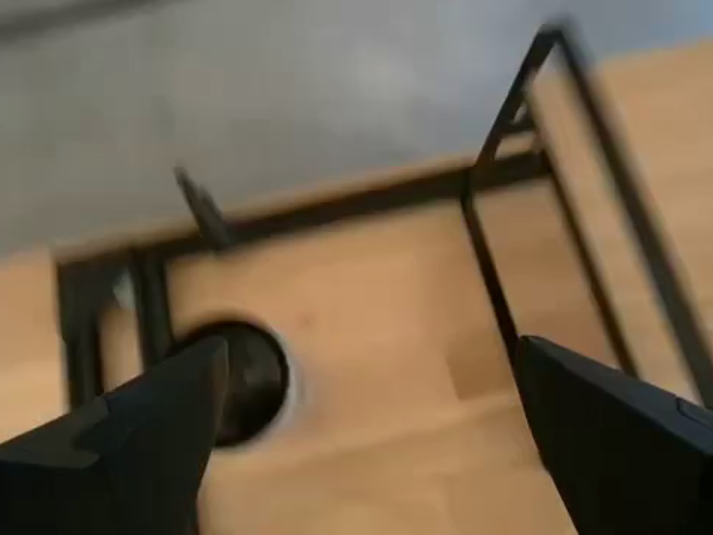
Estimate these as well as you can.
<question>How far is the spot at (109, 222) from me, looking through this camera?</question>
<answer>Depth: 124.8 cm.</answer>
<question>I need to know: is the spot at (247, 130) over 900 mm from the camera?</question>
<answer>yes</answer>
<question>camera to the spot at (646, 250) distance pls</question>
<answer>Maybe 17.9 cm.</answer>
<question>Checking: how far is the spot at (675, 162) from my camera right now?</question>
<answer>It's about 22.6 cm away.</answer>
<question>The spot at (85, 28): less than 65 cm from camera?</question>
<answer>no</answer>
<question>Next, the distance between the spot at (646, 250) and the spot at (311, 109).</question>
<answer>Approximately 126.9 cm.</answer>
